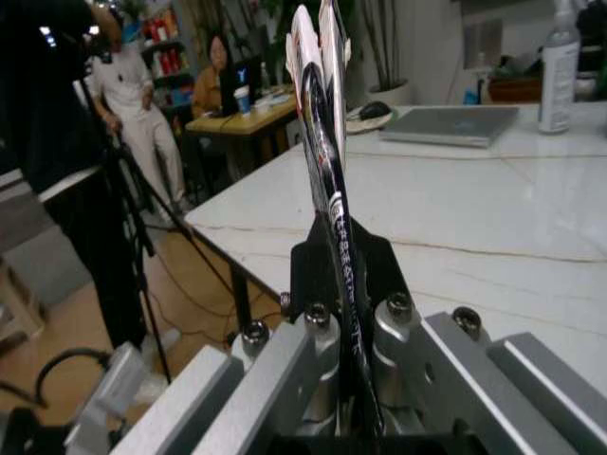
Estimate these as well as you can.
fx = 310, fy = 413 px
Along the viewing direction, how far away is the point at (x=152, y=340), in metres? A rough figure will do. About 1.79m
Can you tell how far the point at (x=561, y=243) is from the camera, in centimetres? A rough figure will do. About 44cm
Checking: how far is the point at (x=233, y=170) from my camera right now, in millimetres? About 2700mm
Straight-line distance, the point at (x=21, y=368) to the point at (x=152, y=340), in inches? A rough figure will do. About 45in
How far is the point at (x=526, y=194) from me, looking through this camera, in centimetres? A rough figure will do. About 55cm
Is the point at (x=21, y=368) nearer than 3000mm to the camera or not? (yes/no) Yes
